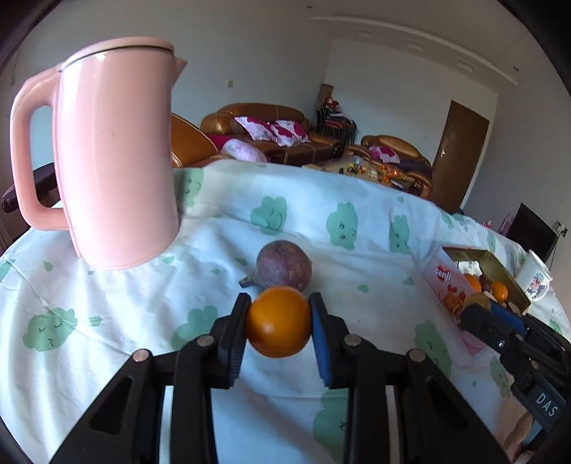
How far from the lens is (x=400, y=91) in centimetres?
295.2

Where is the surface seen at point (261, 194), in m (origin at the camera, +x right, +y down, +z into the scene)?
(-0.022, -0.062, 0.268)

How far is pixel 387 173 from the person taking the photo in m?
1.925

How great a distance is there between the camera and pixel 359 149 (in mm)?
3156

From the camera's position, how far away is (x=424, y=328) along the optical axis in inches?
6.95

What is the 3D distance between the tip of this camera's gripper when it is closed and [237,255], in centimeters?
9.8

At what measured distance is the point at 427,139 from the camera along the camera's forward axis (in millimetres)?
3119

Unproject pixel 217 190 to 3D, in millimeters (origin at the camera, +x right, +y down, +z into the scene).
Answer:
(-77, -68, 263)

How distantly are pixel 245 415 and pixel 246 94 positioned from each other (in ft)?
10.426

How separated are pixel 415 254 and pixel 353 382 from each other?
0.289 meters

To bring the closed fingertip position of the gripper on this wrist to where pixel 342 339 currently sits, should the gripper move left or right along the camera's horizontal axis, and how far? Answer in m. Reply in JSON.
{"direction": "right", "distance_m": 0.026}

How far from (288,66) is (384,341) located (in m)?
3.888

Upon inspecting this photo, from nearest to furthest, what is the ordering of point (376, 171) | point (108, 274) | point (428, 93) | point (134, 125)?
point (134, 125) < point (108, 274) < point (376, 171) < point (428, 93)

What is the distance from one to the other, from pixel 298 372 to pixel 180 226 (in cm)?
21.1

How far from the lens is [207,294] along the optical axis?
0.175m

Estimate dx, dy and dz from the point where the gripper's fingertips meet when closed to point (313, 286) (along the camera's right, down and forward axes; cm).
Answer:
(3.4, 0.6, 7.7)

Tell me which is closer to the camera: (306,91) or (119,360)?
(119,360)

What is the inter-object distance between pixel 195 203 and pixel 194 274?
116 mm

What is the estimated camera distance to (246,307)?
106 mm

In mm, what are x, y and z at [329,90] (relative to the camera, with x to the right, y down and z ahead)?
(1066, -3215, 3655)

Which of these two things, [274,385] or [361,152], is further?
[361,152]

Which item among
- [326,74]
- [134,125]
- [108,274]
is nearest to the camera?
[134,125]

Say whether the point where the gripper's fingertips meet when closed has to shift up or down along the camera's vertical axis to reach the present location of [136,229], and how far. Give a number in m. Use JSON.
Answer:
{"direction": "up", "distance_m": 0.049}

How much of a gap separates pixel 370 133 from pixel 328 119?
3.040 ft

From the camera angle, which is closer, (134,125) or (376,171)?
(134,125)

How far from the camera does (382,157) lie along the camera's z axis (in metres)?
3.020

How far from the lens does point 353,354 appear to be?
71mm
